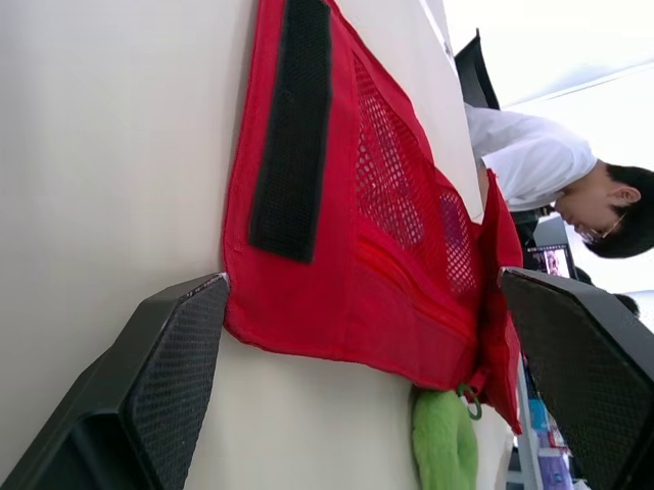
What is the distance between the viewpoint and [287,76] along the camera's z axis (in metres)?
0.138

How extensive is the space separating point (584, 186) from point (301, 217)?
1067 millimetres

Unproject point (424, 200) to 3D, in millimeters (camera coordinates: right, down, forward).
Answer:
(57, -26, 237)

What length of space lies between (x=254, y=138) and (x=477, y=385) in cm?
22.3

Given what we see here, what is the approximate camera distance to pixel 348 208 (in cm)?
14.0

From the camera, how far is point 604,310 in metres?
0.068

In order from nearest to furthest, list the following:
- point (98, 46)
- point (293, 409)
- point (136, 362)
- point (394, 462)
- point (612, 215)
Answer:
point (136, 362) → point (98, 46) → point (293, 409) → point (394, 462) → point (612, 215)

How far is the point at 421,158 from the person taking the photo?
24.1 centimetres

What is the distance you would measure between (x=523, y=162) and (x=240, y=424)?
0.992 meters

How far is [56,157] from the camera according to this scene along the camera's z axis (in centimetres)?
8.0

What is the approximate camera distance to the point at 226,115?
0.122 meters

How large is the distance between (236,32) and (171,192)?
2.75 inches

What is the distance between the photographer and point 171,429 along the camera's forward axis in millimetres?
67

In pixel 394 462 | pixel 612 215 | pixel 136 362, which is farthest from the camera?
pixel 612 215

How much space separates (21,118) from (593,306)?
11.1cm

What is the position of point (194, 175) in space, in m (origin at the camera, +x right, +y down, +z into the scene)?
(-0.036, -0.019, 0.107)

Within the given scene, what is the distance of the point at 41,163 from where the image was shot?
7.7 centimetres

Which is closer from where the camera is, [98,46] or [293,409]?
[98,46]

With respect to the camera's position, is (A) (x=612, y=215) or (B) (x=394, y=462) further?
(A) (x=612, y=215)

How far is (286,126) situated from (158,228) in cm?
5.6

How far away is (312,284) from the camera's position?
4.92 inches

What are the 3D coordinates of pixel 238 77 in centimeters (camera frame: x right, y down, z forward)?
(-2.9, -5.5, 13.2)

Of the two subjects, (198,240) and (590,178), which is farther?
(590,178)
